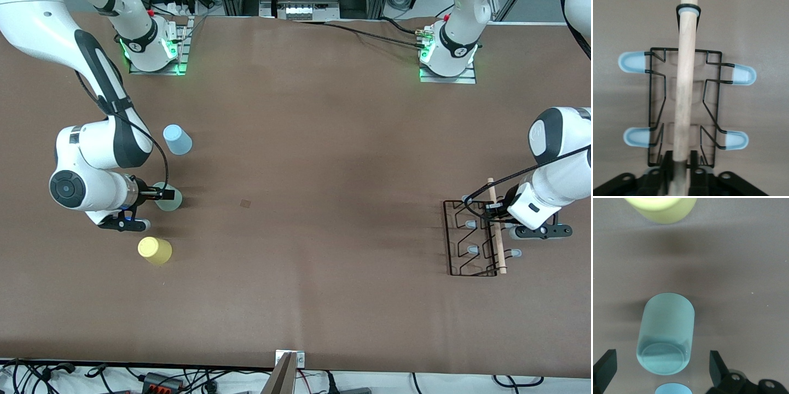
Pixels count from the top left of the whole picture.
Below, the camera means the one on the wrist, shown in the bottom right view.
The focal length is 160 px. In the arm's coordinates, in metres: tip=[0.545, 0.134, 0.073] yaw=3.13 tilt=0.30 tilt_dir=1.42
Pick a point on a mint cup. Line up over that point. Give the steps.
Mint cup: at (666, 334)
Where the gripper would land: (664, 354)
Error right in the image ~ 0.002 m
Error up in the image ~ 0.024 m
Image right, in the arm's axes = (cos(yaw), sin(yaw)) = (cos(3.13), sin(3.13)) = (-1.000, 0.012)
Image up, in the arm's axes = (-sin(yaw), cos(yaw)) = (-0.012, -1.000)
Move = error right * image right + error up * image up = 0.002 * (-1.000, 0.012) + 0.024 * (-0.012, -1.000) = (-0.002, -0.024) m
Goal = tip + move = (0.545, 0.134) + (-0.002, -0.024) = (0.543, 0.110) m
Length of the move = sqrt((-0.002)**2 + (-0.024)**2) = 0.024 m
Lined up already (within 0.02 m)? 0.024 >= 0.02, so no
